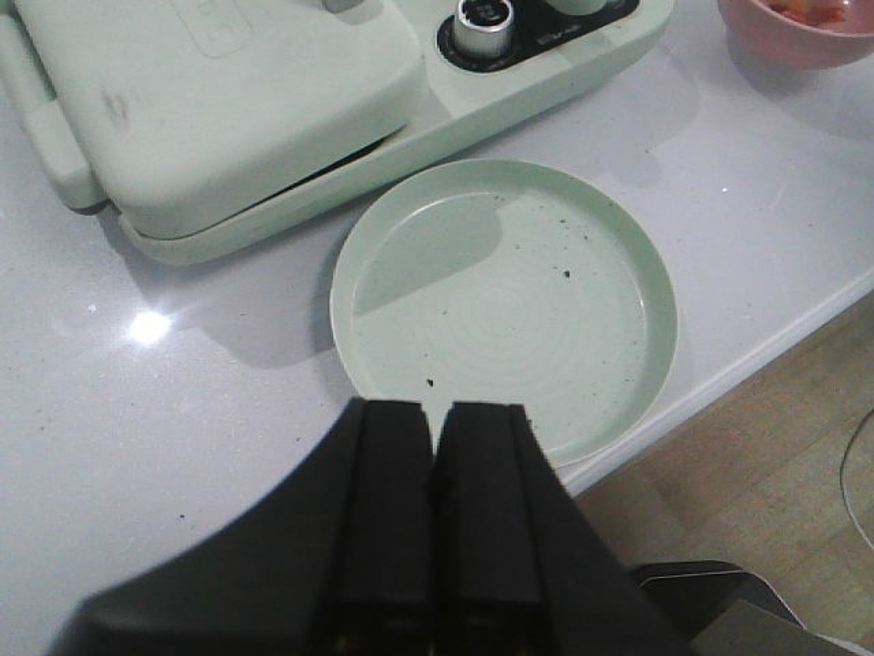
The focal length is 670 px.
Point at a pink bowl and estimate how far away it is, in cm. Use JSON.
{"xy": [772, 34], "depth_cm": 42.8}
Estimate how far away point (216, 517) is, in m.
0.324
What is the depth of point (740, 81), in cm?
46.7
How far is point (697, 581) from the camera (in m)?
0.932
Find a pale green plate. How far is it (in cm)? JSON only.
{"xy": [496, 280], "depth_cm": 38.7}
